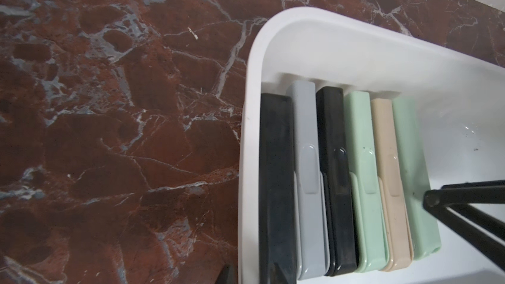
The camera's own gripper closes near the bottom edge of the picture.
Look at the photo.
What's the approach-axis offset to the outermost black pliers at (x=275, y=186) from the fingertips? [centimetres] Just the number.
5.4

Move the jaws to point at the outermost black pliers at (x=275, y=186): how far each way? [centimetres] Just the number. Count right and up as positive.
[1.7, 1.2]

